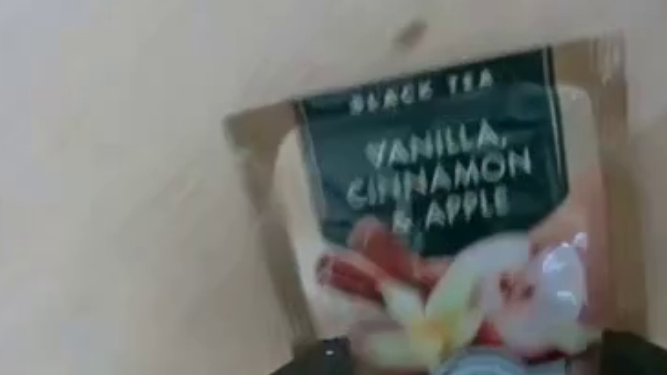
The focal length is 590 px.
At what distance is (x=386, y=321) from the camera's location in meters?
0.096

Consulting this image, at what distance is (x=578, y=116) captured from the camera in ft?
0.290

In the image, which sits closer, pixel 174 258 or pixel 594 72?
pixel 594 72

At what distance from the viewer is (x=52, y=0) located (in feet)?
0.342

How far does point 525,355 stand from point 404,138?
41 millimetres

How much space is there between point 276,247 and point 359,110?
2.9 centimetres

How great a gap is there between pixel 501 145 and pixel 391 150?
0.017 meters

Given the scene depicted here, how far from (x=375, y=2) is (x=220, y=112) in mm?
31

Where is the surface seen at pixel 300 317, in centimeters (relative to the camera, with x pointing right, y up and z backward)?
(-0.6, -2.3, -10.4)

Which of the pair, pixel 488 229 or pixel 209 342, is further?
pixel 209 342

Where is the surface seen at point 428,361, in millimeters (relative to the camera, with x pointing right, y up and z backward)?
(16, -29, -95)

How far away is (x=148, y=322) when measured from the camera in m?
0.112

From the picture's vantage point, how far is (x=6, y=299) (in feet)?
0.377

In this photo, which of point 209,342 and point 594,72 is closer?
point 594,72

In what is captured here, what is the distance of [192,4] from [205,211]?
0.034m

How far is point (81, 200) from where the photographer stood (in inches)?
4.29

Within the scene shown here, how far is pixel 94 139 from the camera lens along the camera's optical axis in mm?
107

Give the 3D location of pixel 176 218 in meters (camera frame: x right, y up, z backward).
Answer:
(-0.027, -0.006, -0.108)

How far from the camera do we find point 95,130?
106 mm

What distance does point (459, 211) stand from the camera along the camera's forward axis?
92 millimetres

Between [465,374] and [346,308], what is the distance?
0.023m
